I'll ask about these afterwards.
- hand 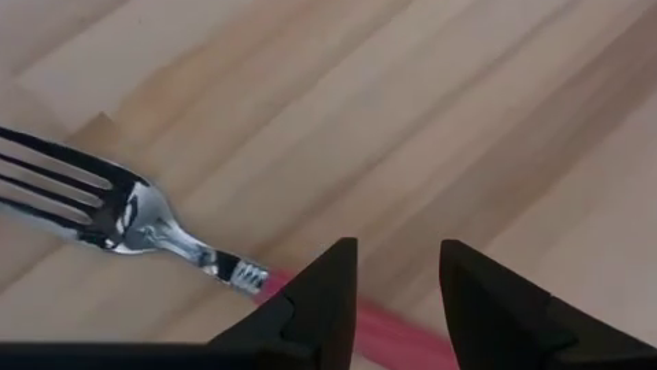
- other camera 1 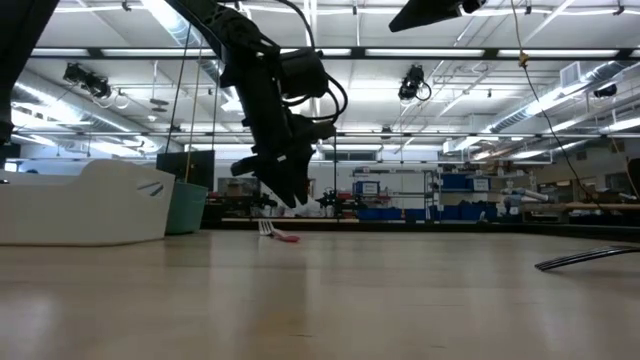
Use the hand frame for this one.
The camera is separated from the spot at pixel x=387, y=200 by 6.1 inches.
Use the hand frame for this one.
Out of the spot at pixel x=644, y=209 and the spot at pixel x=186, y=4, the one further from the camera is the spot at pixel x=644, y=209.
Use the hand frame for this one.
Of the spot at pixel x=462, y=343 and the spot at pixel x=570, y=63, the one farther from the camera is the spot at pixel x=570, y=63.
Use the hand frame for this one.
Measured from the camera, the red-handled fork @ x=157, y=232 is 5.7 inches away.
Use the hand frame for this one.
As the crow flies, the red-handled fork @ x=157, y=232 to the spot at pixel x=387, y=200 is 3.0 inches.
